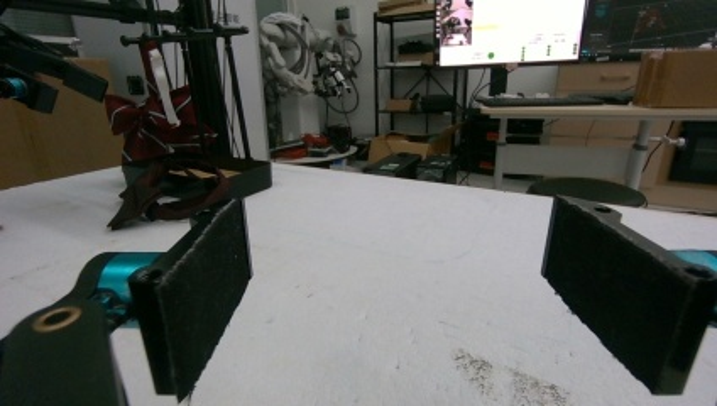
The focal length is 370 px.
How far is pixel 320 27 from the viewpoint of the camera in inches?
137.32

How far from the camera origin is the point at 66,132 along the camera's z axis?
1499 millimetres

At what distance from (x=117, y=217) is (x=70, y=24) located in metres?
2.565

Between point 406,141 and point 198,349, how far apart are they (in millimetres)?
2788

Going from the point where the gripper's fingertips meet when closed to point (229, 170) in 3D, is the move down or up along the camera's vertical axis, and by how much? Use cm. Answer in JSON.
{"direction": "up", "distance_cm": 5.2}

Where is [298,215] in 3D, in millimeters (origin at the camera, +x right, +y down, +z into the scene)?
(-62, 14, 376)

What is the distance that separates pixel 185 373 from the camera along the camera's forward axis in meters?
0.068

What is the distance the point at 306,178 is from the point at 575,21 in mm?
1529

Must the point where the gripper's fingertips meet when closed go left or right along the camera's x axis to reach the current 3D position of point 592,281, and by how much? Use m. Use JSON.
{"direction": "right", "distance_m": 0.047}

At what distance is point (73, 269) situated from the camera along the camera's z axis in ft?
0.914

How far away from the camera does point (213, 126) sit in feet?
4.869

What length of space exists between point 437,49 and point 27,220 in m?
1.620

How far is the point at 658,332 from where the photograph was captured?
0.226 ft

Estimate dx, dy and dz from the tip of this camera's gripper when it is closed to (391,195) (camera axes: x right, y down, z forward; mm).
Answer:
(29, -14, 319)

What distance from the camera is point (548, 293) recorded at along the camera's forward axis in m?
0.234

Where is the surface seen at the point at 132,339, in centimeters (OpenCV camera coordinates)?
(-12.6, 7.7, 20.3)

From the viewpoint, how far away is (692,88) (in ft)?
3.842

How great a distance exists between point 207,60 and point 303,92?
154.9 centimetres

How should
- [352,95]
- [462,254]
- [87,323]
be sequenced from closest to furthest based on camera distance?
1. [87,323]
2. [462,254]
3. [352,95]

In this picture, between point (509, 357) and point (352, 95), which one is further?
point (352, 95)

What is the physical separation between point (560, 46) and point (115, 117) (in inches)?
65.12

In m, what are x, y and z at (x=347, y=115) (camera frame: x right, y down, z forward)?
(-0.111, -0.838, 3.583)

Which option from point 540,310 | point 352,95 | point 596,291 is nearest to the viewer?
point 596,291

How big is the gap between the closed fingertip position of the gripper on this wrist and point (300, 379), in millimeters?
106

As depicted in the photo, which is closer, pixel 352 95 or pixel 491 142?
pixel 491 142

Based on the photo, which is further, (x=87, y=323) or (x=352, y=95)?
(x=352, y=95)

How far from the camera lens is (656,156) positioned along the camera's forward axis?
1.950m
